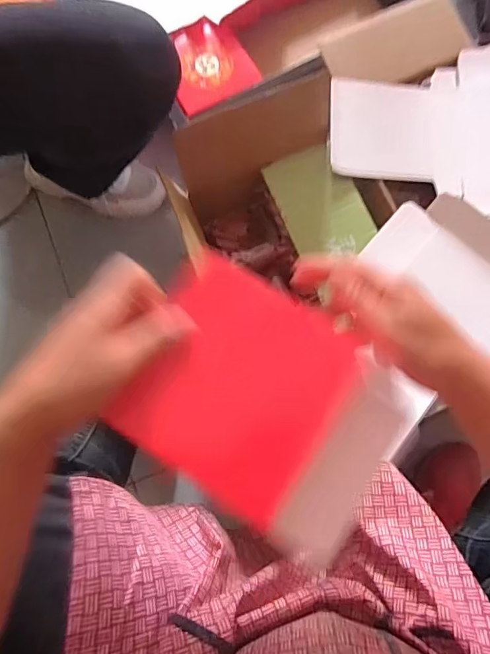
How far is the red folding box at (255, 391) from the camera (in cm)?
30.3
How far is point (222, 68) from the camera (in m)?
0.701
